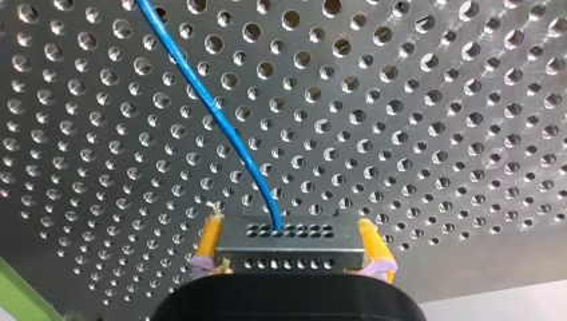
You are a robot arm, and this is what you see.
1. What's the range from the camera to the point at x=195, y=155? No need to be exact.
24 centimeters.
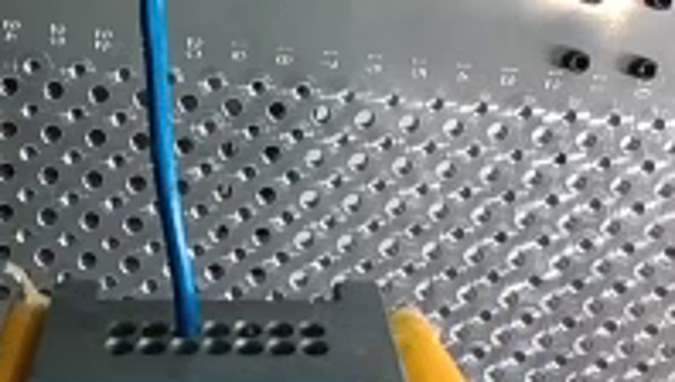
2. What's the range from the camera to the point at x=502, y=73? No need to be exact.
47 centimeters.
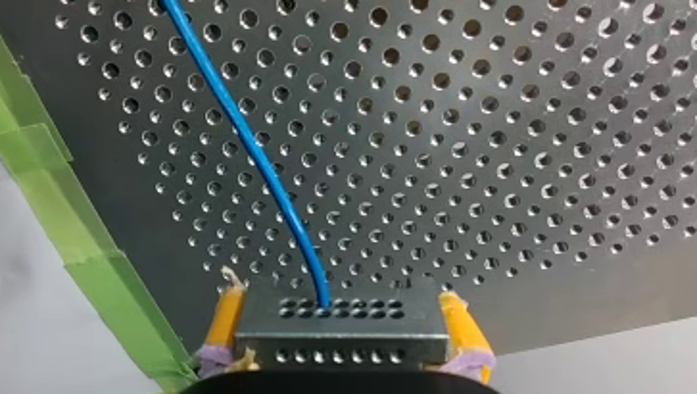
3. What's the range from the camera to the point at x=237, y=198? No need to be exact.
34 centimeters.
